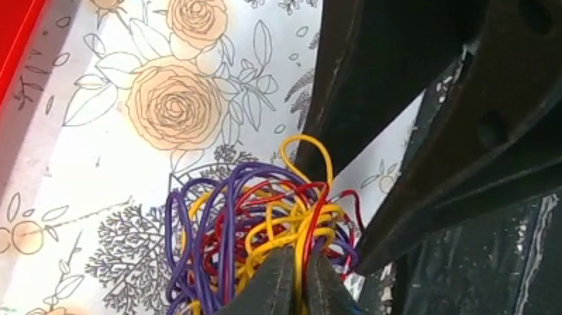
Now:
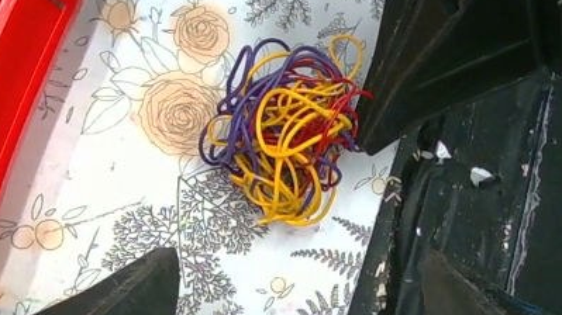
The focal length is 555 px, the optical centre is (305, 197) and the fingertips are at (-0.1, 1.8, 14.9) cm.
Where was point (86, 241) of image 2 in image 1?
[68, 244]
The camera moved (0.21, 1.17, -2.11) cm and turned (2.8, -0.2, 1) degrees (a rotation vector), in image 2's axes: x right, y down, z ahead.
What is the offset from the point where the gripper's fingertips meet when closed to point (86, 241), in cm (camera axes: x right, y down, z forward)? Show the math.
Match in image 1: (68, 244)
Lens distortion: small
With the camera's turn undone = (68, 244) rotated by (-2.8, 0.2, -1) degrees = (70, 276)
Shift in y = 276 - 241 = 35 px
Pixels from centre = 276 - 197 = 79 px
Depth = (focal length × move down - pixels from centre × move ahead) / shift = (555 × 1.17 - 79 × (-2.11)) / 35 = (649.35 - (-166.69)) / 35 = 816.04 / 35 = 23.3 cm
Right of the camera = (x - centre x) × depth / focal length = (86 - 305) × 23.3 / 555 = -9.2 cm
Down from the camera = (y - centre y) × depth / focal length = (241 - 197) × 23.3 / 555 = 1.8 cm
Offset = (right, down, depth) - fingertips = (-9.2, 1.8, 23.3) - (-0.1, 1.8, 14.9) = (-9.1, 0.0, 8.4) cm
Is that point where the fingertips would close? no
